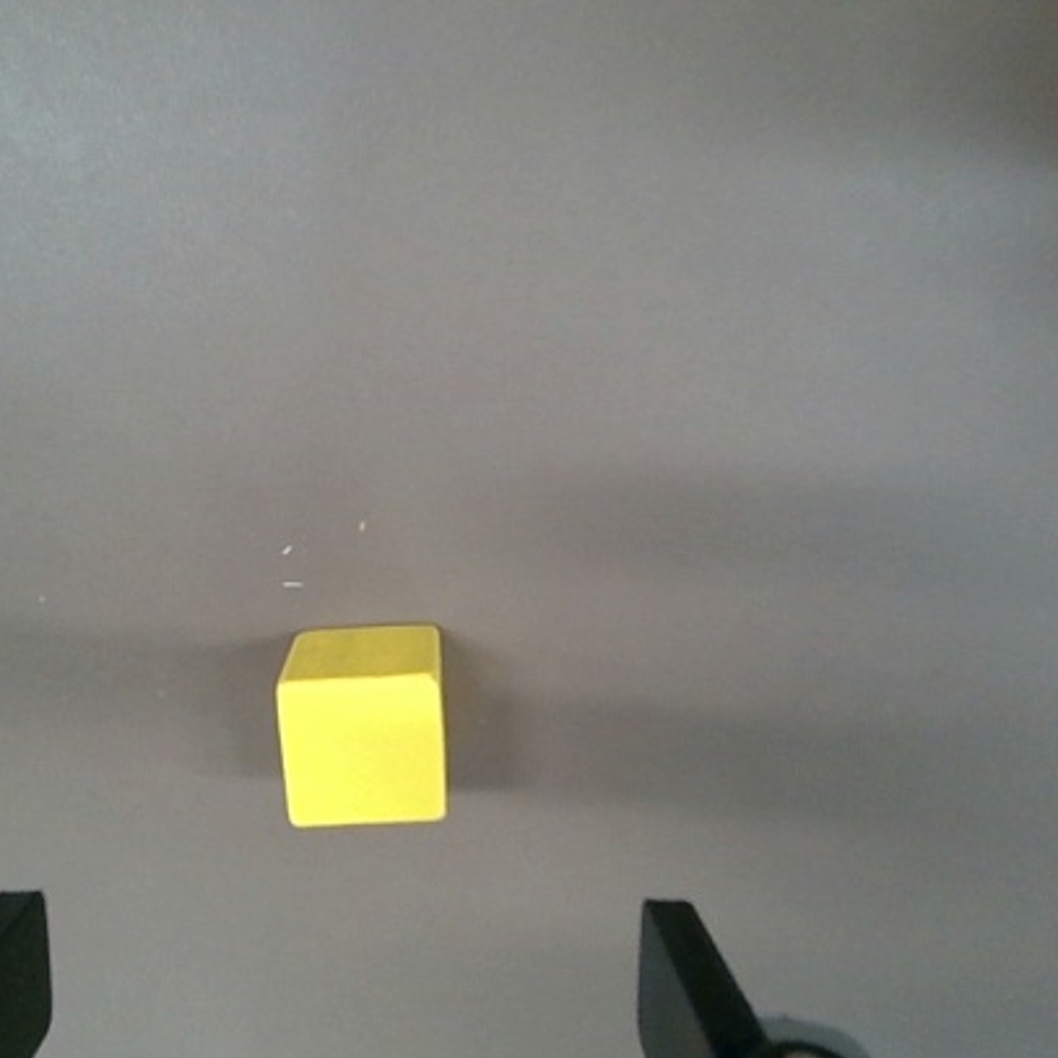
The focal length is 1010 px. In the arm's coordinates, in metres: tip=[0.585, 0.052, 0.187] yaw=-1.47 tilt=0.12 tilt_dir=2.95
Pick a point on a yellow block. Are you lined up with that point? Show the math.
Yellow block: pixel (357, 695)
Spot straight below the gripper: (400, 607)
Error right in the picture ≈ -0.011 m
Error up in the picture ≈ -0.014 m
Picture right, in the arm's axes = (cos(yaw), sin(yaw)) = (cos(-1.47), sin(-1.47)) = (0.101, -0.995)
Picture up, in the arm's axes = (-sin(yaw), cos(yaw)) = (0.995, 0.101)
Move = error right × picture right + error up × picture up = -0.011 × (0.101, -0.995) + (-0.014) × (0.995, 0.101) = (-0.015, 0.010) m
Goal = tip + move = (0.585, 0.052) + (-0.015, 0.010) = (0.570, 0.062) m
Distance to move = √((-0.015)² + 0.010²) = 0.018 m
Lined up (within 0.02 m)? 0.018 < 0.02, so yes
